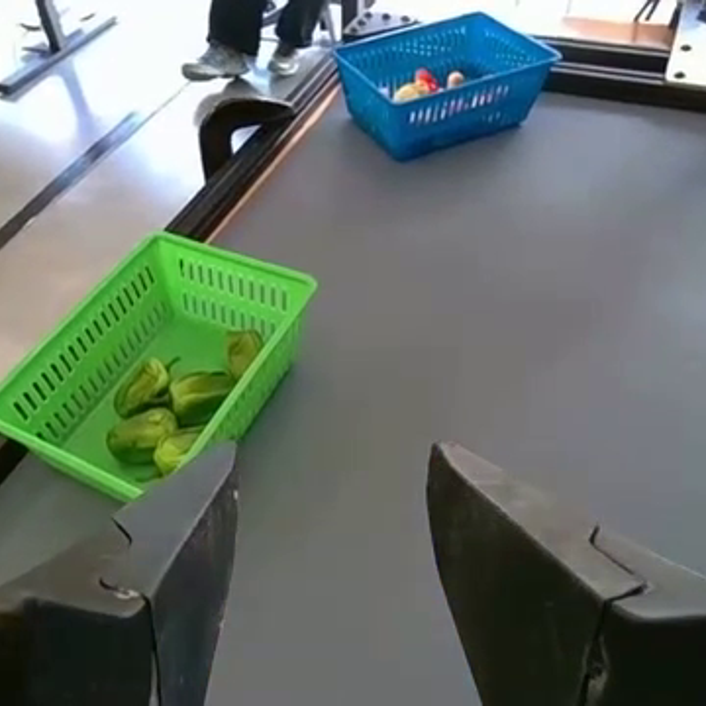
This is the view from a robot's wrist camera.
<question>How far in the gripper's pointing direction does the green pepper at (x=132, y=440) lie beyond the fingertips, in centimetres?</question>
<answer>Close to 20.4 centimetres.</answer>
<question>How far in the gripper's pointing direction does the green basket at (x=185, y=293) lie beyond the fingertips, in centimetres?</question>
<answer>Close to 29.4 centimetres.</answer>
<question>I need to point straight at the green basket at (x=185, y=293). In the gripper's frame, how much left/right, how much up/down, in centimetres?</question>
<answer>It's 7.1 centimetres to the left and 4.2 centimetres down in the gripper's frame.</answer>
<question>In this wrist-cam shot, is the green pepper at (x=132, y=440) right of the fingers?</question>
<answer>no</answer>
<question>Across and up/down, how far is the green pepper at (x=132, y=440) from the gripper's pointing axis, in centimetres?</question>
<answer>In the tool frame, pointing the fingers straight at the green pepper at (x=132, y=440) calls for a shift of 8.9 centimetres to the left and 9.9 centimetres down.</answer>
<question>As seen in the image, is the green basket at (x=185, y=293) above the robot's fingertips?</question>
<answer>Yes.</answer>
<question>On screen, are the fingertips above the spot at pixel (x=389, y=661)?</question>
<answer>Yes.</answer>
